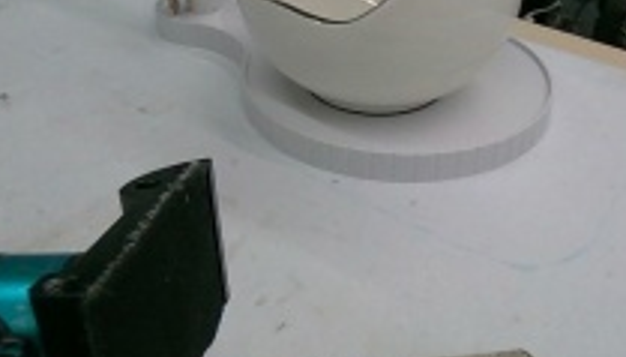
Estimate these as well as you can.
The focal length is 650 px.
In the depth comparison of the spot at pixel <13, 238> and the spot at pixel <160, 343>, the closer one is the spot at pixel <160, 343>.
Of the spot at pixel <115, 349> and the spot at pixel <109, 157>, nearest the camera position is the spot at pixel <115, 349>.
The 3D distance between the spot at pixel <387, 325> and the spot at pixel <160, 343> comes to 14.7 centimetres.
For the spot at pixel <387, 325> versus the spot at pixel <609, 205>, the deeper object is the spot at pixel <609, 205>.
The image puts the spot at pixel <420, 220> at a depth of 27.3 centimetres.
